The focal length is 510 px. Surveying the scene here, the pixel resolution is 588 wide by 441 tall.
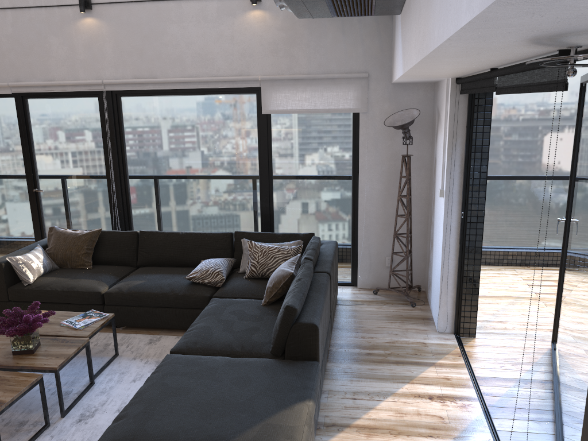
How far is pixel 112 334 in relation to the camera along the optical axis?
171 inches

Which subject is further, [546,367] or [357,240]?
[357,240]

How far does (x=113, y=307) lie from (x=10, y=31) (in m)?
3.11

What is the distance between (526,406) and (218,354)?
2.01m

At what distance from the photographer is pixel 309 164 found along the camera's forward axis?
517 cm

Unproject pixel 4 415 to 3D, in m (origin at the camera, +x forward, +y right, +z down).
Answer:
(3.22, -1.83, 1.18)

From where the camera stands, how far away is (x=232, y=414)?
2547 mm

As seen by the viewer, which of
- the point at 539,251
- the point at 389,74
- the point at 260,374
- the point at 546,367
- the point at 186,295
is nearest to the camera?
the point at 260,374

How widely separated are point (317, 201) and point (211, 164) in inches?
46.0

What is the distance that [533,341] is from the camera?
4158mm

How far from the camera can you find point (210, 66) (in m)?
4.99

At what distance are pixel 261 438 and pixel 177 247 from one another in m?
2.86

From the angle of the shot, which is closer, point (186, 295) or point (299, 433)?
point (299, 433)

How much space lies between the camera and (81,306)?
4437 mm

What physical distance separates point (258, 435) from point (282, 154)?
10.8 ft

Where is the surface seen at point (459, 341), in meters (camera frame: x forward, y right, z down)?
(4.16, 1.35, 0.93)

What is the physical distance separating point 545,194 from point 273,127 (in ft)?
10.8

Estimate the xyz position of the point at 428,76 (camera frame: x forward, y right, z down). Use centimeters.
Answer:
(351, 92, -104)

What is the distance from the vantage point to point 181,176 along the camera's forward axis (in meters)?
5.39

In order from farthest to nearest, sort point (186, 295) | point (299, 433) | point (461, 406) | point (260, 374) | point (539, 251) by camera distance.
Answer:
point (539, 251) → point (186, 295) → point (461, 406) → point (260, 374) → point (299, 433)

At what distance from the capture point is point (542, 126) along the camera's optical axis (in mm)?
37570

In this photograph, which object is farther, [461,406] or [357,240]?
[357,240]

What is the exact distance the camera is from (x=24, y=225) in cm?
578
